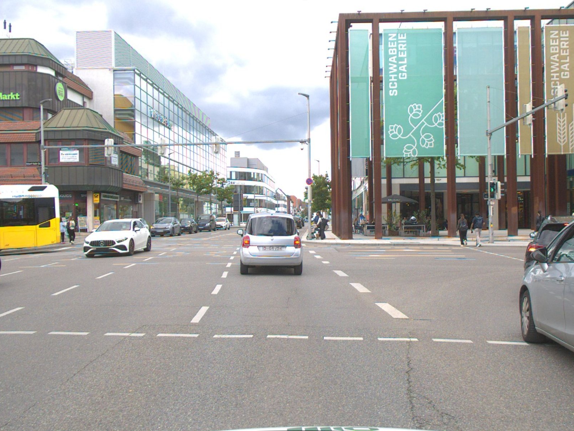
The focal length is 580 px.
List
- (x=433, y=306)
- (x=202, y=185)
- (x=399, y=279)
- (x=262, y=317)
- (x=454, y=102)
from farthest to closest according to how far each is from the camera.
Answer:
1. (x=202, y=185)
2. (x=454, y=102)
3. (x=399, y=279)
4. (x=433, y=306)
5. (x=262, y=317)

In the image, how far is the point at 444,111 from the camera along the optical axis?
34.3 m

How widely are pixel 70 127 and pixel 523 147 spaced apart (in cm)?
3137

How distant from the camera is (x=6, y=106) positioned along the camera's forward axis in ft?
161

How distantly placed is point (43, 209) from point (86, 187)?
13.6 meters

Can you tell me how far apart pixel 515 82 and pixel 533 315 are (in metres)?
29.9

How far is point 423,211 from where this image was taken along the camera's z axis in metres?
48.4

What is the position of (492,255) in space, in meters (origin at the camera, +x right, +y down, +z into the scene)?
(8.13, 1.49, 22.72)

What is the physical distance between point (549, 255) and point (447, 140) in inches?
1151

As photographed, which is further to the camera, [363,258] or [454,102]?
[454,102]

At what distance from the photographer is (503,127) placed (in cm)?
3411

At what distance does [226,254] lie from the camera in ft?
74.8

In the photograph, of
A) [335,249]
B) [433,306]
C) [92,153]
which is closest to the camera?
[433,306]

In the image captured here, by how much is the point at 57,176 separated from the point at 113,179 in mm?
3908

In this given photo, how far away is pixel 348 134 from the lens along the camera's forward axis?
3639 centimetres

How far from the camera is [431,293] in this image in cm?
1179

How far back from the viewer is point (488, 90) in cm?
3121

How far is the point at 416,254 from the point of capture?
23278 millimetres

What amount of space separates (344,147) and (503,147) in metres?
9.45

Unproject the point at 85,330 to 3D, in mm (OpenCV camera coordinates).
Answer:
(-2675, 1454, 7789)

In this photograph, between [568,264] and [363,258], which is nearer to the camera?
[568,264]

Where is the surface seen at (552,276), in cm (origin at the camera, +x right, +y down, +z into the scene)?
(302, 66, 651)

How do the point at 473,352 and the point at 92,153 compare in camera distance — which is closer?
the point at 473,352
